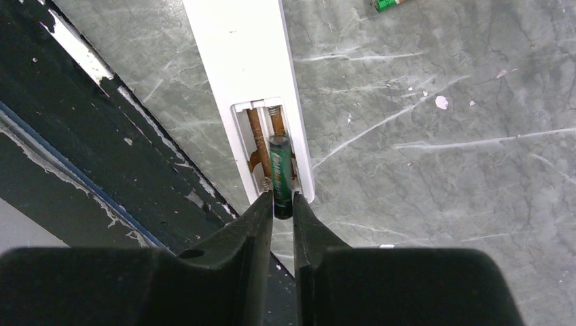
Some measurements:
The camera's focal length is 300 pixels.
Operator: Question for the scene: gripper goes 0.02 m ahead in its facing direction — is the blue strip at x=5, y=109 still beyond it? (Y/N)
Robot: Y
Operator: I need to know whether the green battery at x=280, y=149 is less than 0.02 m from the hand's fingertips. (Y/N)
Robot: N
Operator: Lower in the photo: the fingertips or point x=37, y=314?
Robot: point x=37, y=314
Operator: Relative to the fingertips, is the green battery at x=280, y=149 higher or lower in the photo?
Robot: higher
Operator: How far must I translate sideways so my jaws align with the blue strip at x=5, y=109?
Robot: left 0.143 m
